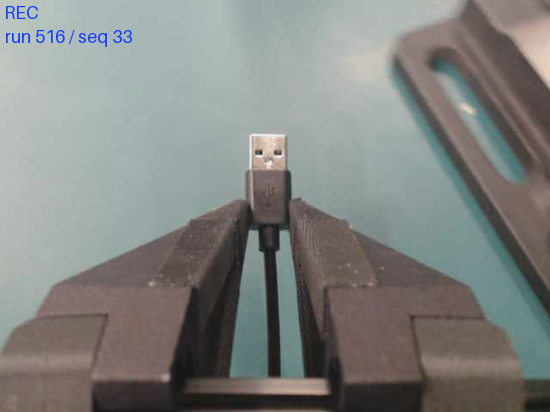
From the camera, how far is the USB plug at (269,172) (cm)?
17cm.
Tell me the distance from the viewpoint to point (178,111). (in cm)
20cm.
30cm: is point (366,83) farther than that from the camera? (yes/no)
No.
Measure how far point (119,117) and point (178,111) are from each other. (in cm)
2cm.
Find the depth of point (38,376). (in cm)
7cm.
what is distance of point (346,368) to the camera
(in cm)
7cm.
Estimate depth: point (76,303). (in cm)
8cm.
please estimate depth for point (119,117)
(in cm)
20cm.
